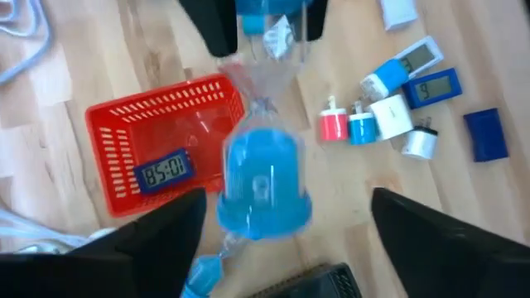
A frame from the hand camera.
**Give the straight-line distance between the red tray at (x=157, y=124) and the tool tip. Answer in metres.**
It measures 0.255 m.

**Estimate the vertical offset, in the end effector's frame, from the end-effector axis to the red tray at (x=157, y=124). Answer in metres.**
It's 0.023 m down in the gripper's frame.

